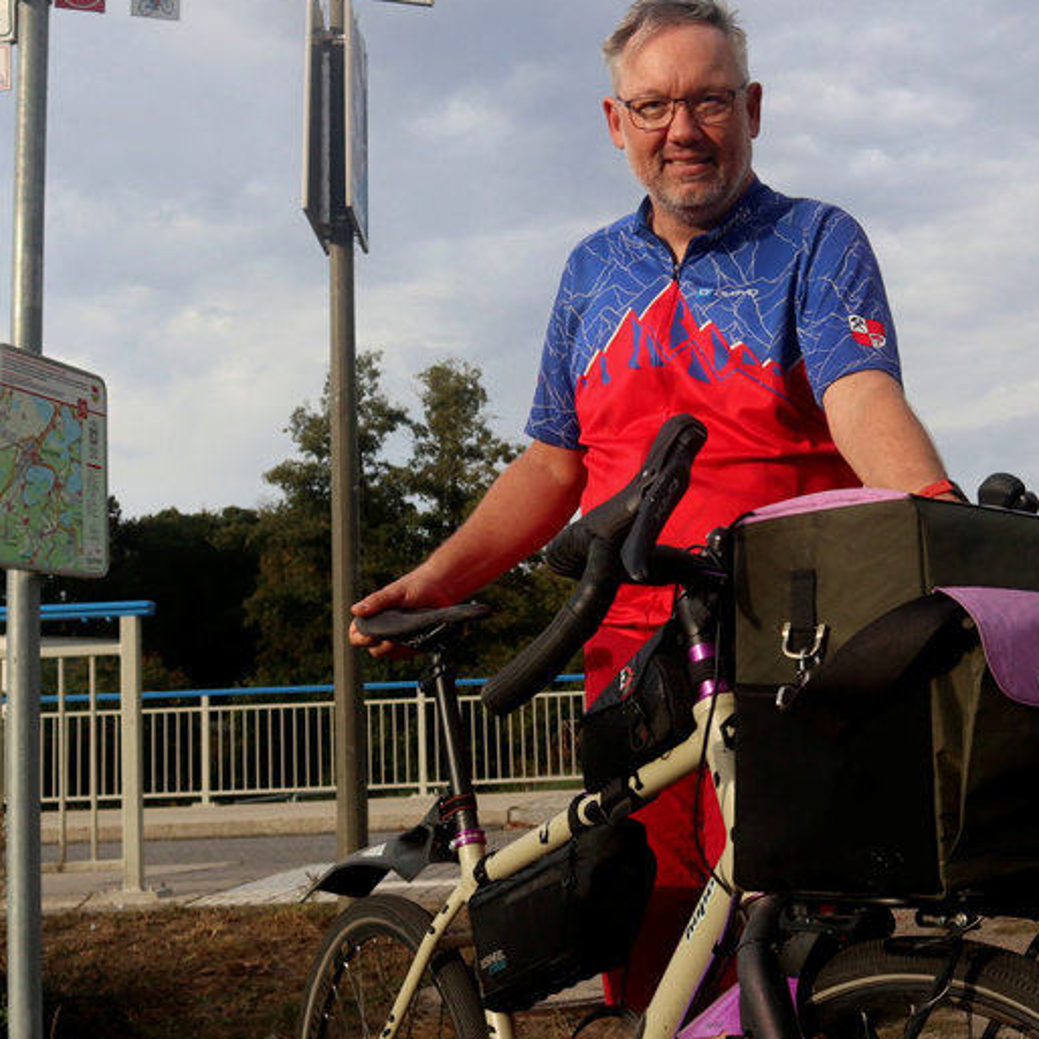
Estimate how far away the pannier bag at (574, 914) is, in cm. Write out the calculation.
Endpoints: (476, 953), (655, 873)
Actual span: about 26.7 cm
Apparent span = sqrt((655 - 476)^2 + (953 - 873)^2) = 196 px
Focal length: about 1670 px
Depth = focal length * actual span / apparent span = 1670 * 26.7 / 196 = 227.5 cm
